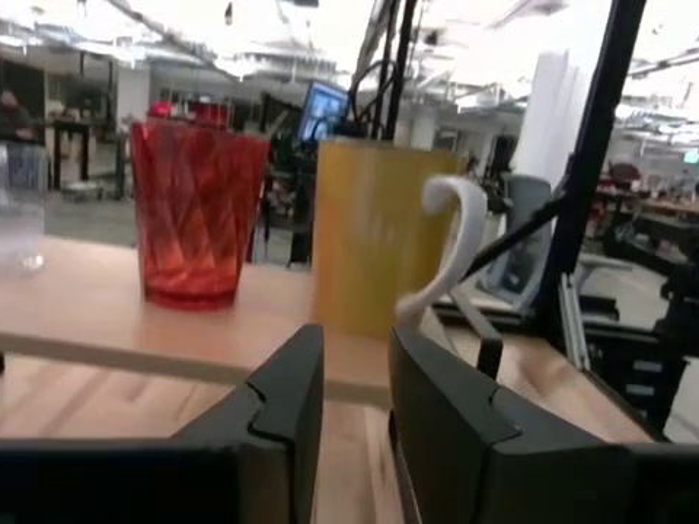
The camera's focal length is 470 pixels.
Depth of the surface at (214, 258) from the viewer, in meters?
Approx. 0.298 m.
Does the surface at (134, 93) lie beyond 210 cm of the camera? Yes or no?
Yes.
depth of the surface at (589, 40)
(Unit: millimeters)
Approx. 3717 mm.
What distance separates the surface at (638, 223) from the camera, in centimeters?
Approx. 93.3 cm.
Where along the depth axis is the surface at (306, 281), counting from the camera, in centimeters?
Approx. 39.3 cm.
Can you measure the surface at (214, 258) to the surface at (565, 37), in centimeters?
Approx. 437.4 cm.
